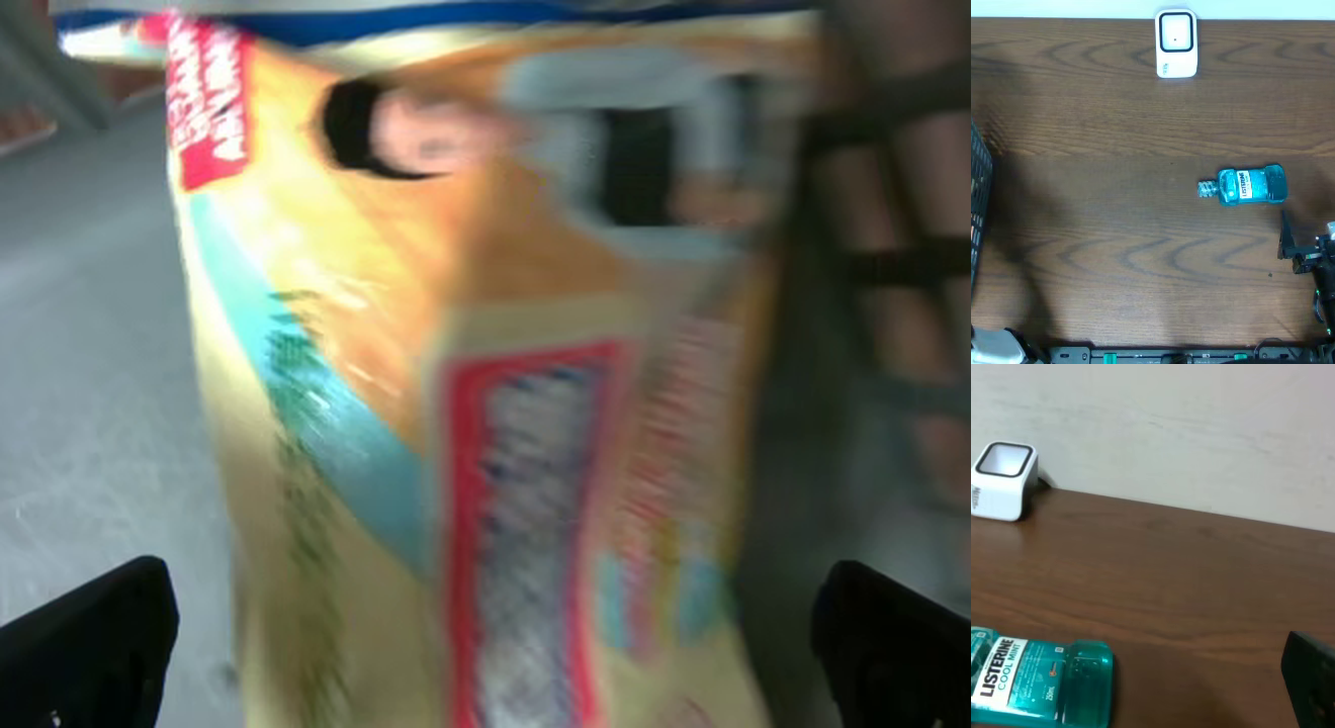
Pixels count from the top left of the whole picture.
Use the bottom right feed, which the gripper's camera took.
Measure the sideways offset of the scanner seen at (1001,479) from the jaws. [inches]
left 6 inches

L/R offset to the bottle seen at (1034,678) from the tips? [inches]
left 2 inches

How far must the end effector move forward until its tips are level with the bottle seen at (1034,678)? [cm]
approx. 10 centimeters

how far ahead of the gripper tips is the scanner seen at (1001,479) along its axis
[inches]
approx. 15 inches

